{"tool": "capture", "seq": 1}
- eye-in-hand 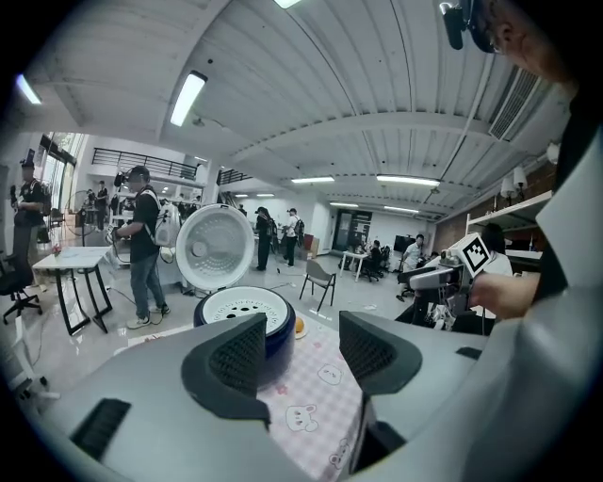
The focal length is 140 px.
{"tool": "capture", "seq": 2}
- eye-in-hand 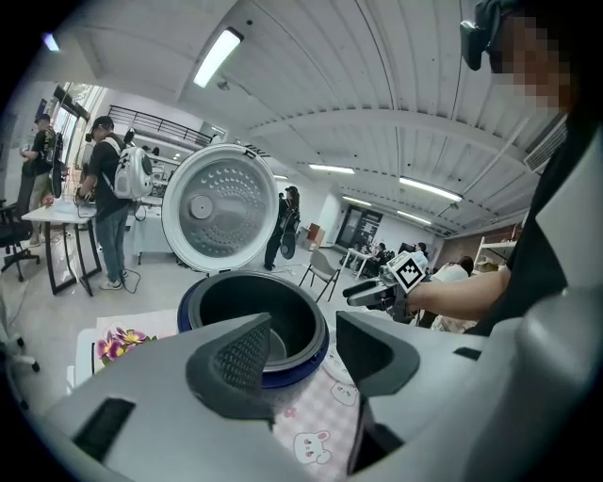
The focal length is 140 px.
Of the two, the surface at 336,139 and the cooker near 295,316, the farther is the surface at 336,139.
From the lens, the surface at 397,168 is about 2.59 m away.
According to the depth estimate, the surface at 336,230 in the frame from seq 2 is 5.41 m from the camera.
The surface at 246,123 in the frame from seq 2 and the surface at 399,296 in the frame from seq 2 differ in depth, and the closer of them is the surface at 399,296 in the frame from seq 2.
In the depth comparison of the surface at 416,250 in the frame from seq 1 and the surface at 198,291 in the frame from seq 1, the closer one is the surface at 198,291 in the frame from seq 1.
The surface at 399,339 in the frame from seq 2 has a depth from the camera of 0.05 m.
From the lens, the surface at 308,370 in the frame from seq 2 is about 0.16 m away.
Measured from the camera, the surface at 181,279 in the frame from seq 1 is 1.70 m away.
